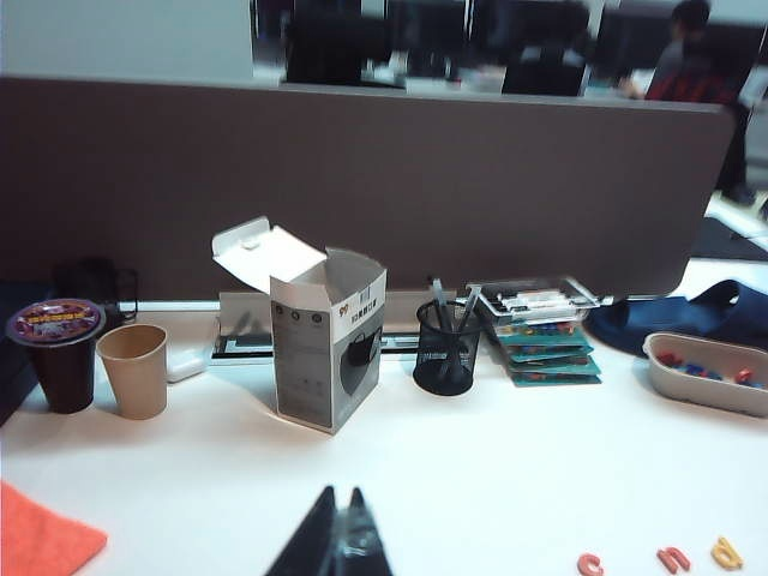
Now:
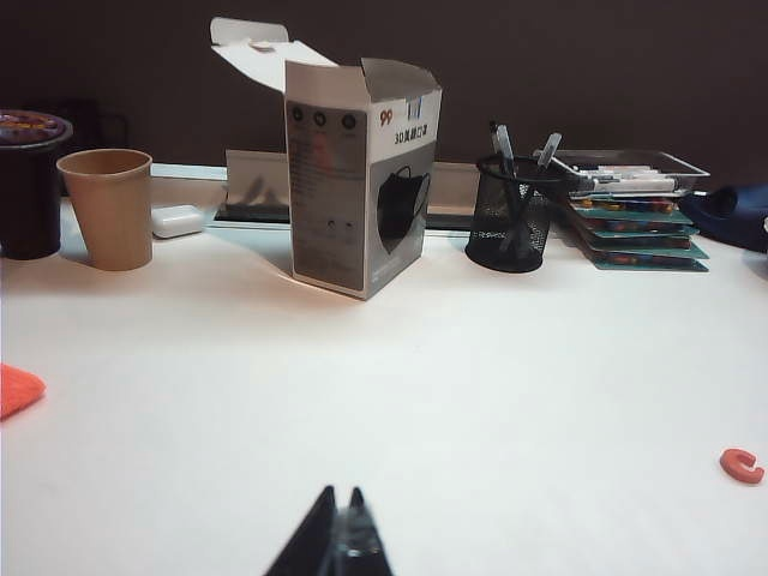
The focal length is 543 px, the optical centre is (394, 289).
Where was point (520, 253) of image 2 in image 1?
[455, 378]
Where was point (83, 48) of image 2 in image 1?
[101, 222]
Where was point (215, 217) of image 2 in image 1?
[213, 355]
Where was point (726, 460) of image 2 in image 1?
[580, 564]
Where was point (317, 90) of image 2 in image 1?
[293, 298]
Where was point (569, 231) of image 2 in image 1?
[495, 347]
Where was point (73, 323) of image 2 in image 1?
[116, 474]
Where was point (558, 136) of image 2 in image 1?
[479, 288]
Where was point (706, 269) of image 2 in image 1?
[600, 381]
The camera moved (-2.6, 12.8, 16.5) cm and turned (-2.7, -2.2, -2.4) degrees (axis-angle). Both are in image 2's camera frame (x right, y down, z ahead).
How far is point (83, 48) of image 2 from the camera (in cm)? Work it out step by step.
In image 1: (101, 222)
Lens distortion: small
Corrected for the turn = (101, 222) rotated by (2.7, 2.2, 2.4) degrees = (129, 186)
Shift in y = 186 - 48 = 138 px
Pixels from centre = 186 - 289 = -103 px
Depth = (focal length * move down - pixels from centre * move ahead) / shift = (543 * 12.8 - (-103) * 16.5) / 138 = (6950.4 - (-1699.5)) / 138 = 8649.9 / 138 = 62.7 cm
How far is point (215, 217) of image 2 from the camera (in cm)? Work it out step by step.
In image 1: (213, 355)
Lens distortion: small
Corrected for the turn = (213, 355) rotated by (2.7, 2.2, 2.4) degrees = (235, 321)
Shift in y = 321 - 217 = 104 px
Pixels from centre = 321 - 289 = 32 px
Depth = (focal length * move down - pixels from centre * move ahead) / shift = (543 * 12.8 - 32 * 16.5) / 104 = (6950.4 - 528) / 104 = 6422.4 / 104 = 61.8 cm
